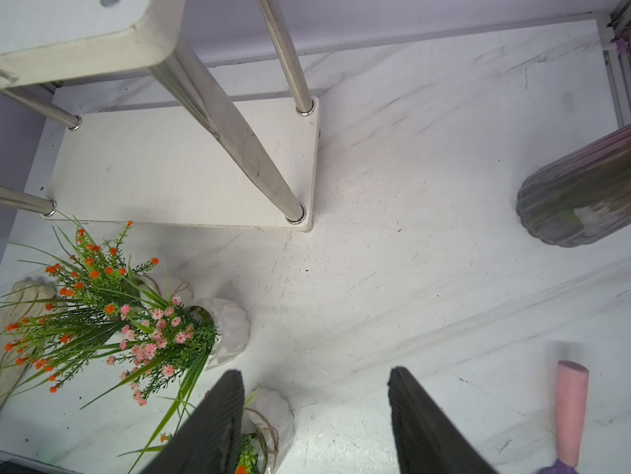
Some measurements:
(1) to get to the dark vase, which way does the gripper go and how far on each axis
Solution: right 27.8 cm, up 1.6 cm, forward 17.9 cm
